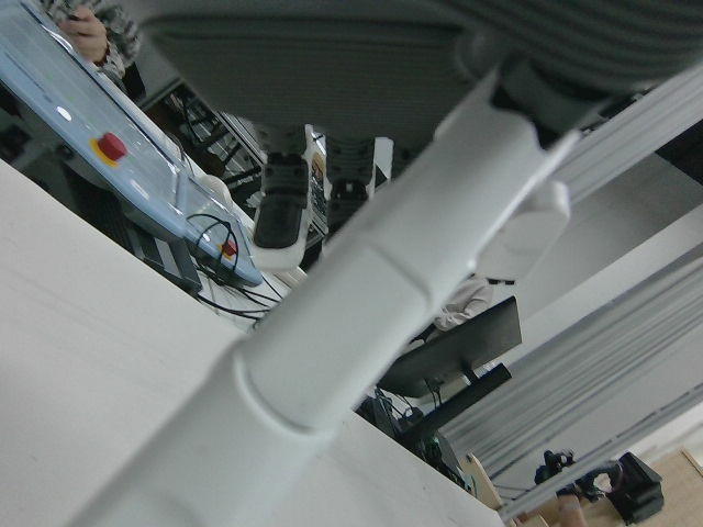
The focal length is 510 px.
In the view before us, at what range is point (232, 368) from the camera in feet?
0.238

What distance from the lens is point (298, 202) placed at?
204 millimetres

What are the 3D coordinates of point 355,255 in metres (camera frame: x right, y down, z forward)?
(0.000, -0.001, 0.073)

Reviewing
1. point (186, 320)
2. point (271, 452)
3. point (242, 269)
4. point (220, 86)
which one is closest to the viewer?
point (271, 452)

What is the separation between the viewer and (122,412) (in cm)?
36.1

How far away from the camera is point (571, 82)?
74 millimetres

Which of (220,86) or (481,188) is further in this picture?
(220,86)

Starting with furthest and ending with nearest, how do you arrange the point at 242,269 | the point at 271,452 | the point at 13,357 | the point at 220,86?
the point at 242,269 → the point at 13,357 → the point at 220,86 → the point at 271,452

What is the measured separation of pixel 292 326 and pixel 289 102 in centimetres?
5.0

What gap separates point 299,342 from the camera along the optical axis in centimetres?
7.0

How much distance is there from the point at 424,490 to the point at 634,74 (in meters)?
1.024

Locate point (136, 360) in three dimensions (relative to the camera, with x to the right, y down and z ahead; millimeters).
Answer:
(-176, 81, 412)

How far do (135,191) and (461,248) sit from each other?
605 millimetres

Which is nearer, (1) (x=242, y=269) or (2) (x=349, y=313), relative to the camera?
(2) (x=349, y=313)

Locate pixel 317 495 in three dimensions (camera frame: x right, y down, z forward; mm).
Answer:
(-39, 258, 558)

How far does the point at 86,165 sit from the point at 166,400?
293mm

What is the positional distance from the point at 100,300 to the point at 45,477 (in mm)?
170

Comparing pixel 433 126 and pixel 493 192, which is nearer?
pixel 493 192

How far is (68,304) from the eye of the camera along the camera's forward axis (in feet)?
1.245

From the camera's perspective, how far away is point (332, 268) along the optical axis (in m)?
0.074

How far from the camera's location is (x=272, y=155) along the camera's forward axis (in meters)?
0.190

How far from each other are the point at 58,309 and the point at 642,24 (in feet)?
1.304

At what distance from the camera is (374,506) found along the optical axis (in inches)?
26.93
